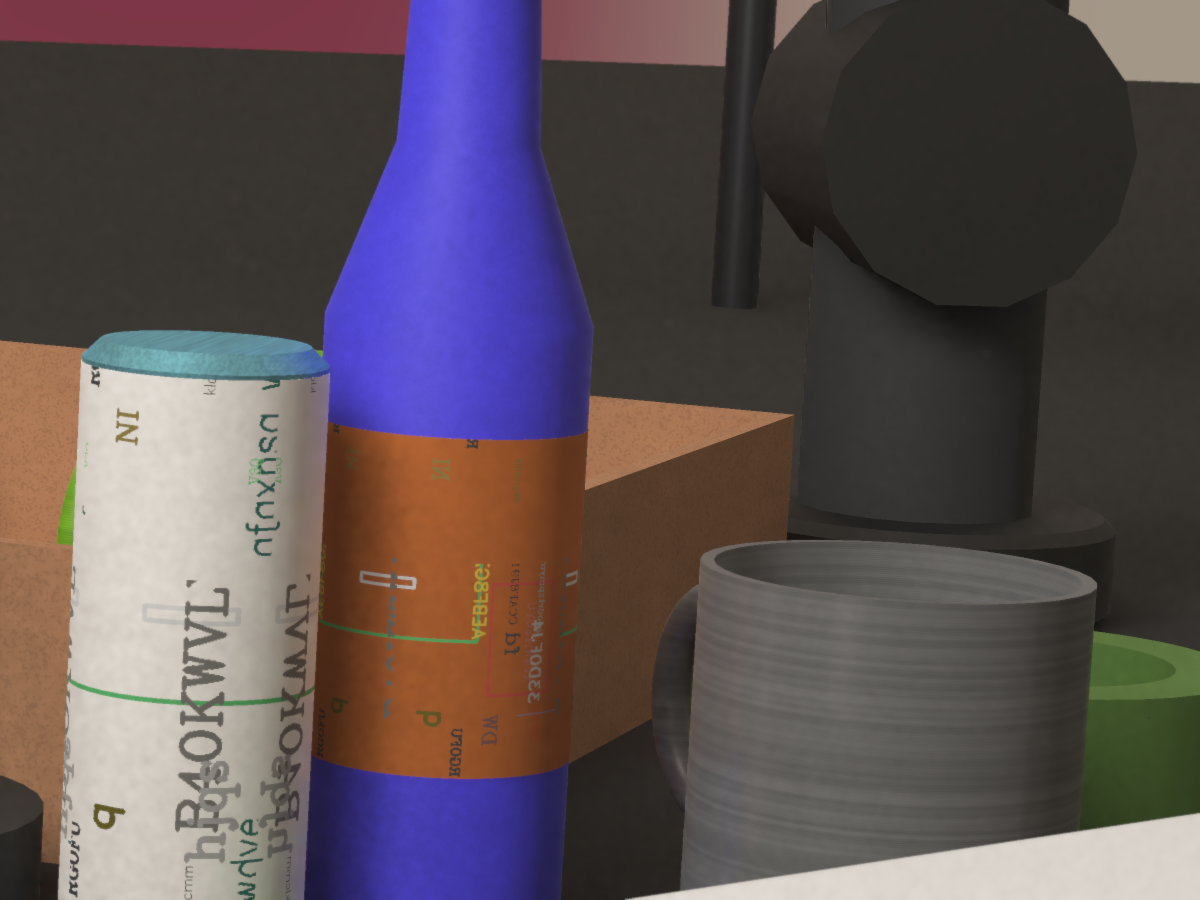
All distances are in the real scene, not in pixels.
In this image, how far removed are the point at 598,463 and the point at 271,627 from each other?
47.9cm

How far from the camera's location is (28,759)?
1.027 metres

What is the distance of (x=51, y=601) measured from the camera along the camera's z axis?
40.21 inches

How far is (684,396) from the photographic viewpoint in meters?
2.084

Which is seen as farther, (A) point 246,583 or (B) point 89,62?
(B) point 89,62

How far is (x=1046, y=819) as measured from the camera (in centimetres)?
94.6

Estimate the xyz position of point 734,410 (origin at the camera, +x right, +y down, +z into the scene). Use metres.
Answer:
(0.043, -0.013, 1.380)

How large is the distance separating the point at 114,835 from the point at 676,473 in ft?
1.198

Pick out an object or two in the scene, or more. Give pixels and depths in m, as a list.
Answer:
- mug (870, 704): 0.928 m

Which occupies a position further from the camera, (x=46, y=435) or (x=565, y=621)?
(x=46, y=435)

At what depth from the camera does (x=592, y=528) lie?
1.183m

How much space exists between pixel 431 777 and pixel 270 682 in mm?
52

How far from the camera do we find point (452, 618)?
0.950 meters

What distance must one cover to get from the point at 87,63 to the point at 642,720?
4.166 meters

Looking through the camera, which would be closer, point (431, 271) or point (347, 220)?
point (431, 271)

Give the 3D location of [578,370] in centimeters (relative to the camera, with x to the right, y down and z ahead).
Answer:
(-0.5, -1.8, 96.0)

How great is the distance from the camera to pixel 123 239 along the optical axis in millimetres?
2793

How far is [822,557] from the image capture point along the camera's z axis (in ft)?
3.303
